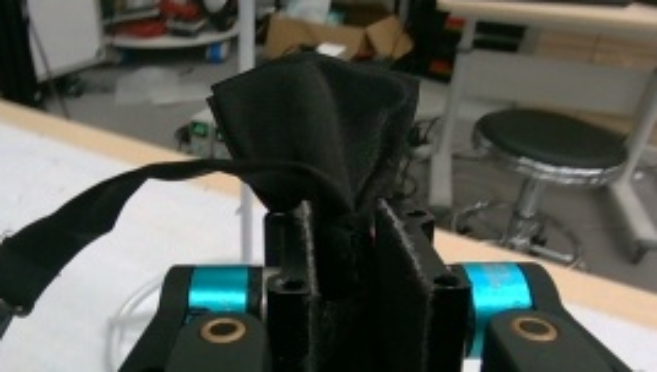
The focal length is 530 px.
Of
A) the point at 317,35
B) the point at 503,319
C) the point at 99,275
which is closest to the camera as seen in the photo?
the point at 503,319

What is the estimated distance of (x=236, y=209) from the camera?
1.368 ft

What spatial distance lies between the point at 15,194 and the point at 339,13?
2.45 metres

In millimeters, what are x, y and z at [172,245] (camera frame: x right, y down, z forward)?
(-111, 43, 368)

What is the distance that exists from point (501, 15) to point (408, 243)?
1.30 metres

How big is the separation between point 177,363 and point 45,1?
8.164 ft

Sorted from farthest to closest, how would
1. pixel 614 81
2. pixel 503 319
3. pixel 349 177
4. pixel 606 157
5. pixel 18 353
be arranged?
pixel 614 81, pixel 606 157, pixel 18 353, pixel 349 177, pixel 503 319

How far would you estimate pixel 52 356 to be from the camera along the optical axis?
0.27 metres

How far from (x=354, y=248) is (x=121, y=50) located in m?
3.05

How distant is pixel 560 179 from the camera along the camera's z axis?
1079 millimetres

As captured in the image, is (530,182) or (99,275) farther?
(530,182)

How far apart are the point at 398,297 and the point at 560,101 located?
1815 mm

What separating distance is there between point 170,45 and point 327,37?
865 millimetres

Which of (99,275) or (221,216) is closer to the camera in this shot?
(99,275)

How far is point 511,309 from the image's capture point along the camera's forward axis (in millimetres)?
73

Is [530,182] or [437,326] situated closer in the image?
[437,326]

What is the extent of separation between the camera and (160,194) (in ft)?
1.41

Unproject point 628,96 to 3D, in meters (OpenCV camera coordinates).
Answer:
(0.890, -0.262, 1.677)

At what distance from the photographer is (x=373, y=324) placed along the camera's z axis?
94 mm

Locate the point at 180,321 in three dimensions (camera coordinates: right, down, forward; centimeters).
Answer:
(-2.2, 2.0, 7.7)

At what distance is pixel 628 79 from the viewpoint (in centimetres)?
165.7

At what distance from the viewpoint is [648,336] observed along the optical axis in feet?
1.08

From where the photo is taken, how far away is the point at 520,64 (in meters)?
1.71
